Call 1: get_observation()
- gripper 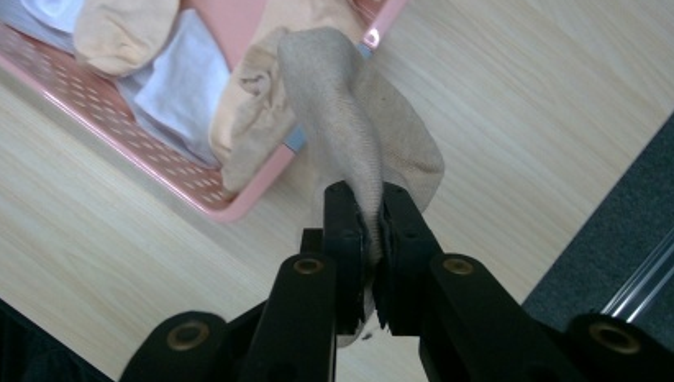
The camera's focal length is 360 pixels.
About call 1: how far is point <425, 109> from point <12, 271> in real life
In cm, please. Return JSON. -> {"result_cm": 39.0}
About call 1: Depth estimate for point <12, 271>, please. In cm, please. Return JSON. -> {"result_cm": 30.9}
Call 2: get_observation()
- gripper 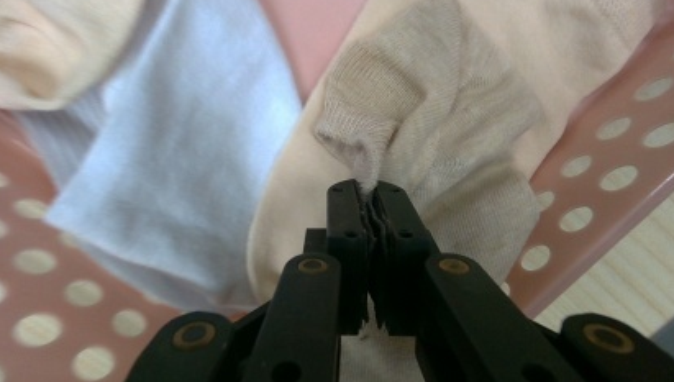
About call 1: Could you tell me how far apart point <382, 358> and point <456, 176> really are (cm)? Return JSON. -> {"result_cm": 17.3}
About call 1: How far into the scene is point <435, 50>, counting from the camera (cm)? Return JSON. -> {"result_cm": 31.0}
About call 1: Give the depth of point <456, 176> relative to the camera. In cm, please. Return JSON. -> {"result_cm": 31.3}
